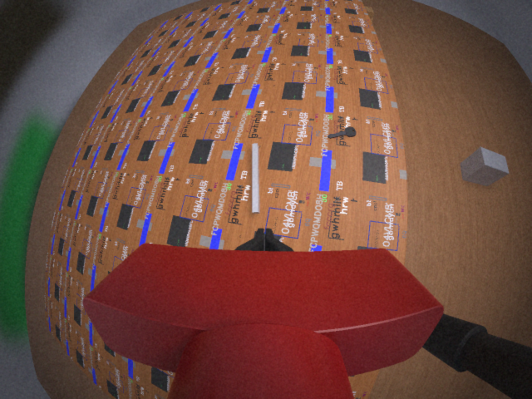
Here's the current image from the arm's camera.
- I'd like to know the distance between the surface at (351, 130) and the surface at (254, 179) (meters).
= 0.185
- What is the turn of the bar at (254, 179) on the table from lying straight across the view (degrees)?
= 89
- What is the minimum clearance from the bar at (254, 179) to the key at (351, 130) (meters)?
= 0.119
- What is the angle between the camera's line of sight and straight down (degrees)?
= 20
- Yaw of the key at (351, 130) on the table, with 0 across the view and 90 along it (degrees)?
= 12
